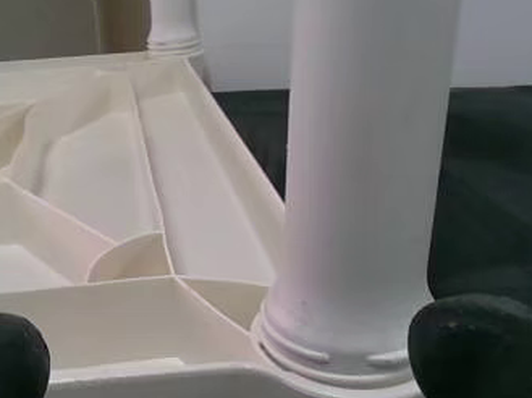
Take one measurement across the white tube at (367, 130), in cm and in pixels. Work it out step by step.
Real size ≈ 3.0 cm
Opposite edges: (289, 121), (442, 140)
Apparent size = √((442 - 289)² + (140 - 121)²) = 154 px
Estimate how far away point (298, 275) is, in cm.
14.6
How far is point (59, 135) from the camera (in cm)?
41.4
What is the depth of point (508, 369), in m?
0.08
